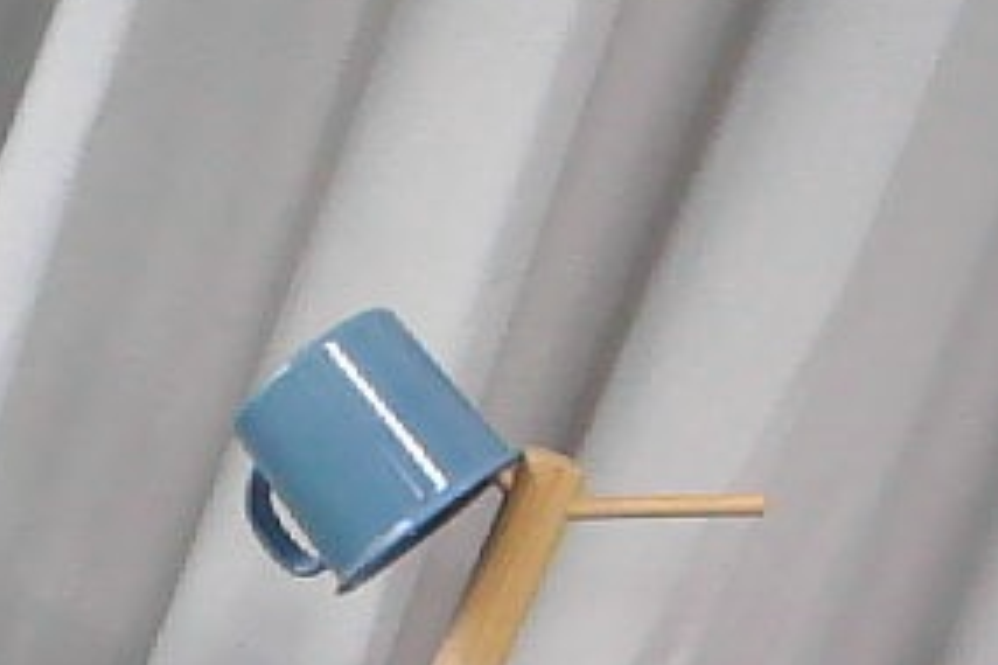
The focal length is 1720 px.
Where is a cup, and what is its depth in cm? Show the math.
Location: (365, 439)
Edges: (280, 372), (421, 536)
Apparent size = sqrt((421 - 280)^2 + (536 - 372)^2) = 216 px
Actual size: about 6.8 cm
Depth = focal length * actual size / apparent size = 1720 * 6.8 / 216 = 54.1 cm
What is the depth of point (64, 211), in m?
0.68
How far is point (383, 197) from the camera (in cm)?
69.6
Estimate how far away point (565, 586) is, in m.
0.70
